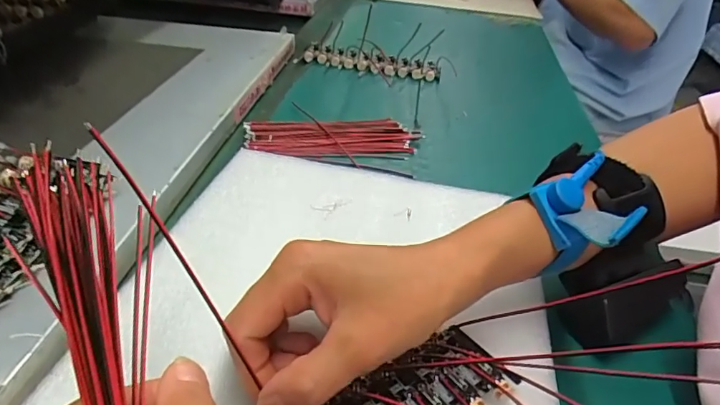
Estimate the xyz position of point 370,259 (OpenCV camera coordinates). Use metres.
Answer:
(0.004, 0.023, 0.201)

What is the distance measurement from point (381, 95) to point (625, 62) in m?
0.800

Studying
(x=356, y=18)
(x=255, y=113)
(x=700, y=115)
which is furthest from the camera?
(x=356, y=18)

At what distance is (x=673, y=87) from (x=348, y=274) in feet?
3.697

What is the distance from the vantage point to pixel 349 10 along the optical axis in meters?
0.866

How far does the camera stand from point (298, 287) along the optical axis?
0.623ft

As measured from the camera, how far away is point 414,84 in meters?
0.556

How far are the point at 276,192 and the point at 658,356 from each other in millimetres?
237

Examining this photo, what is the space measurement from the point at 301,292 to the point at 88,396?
0.083 meters

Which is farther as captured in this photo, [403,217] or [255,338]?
[403,217]

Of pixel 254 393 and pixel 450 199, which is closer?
pixel 254 393

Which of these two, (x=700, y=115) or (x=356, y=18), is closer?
(x=700, y=115)

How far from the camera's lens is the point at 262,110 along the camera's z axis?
0.471m

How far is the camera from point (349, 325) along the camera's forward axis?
0.187 metres

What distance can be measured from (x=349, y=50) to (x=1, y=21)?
356 mm

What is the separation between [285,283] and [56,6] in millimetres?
499

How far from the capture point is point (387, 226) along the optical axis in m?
0.323

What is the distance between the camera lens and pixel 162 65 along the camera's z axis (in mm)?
555

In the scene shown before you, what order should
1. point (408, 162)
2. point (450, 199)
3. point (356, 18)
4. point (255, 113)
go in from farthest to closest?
point (356, 18), point (255, 113), point (408, 162), point (450, 199)

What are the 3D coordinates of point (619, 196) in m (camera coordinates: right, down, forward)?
(0.127, -0.003, 0.247)

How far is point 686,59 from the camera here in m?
1.051

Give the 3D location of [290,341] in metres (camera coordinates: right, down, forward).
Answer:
(-0.031, 0.062, 0.222)

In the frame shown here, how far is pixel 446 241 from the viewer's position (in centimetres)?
22.1
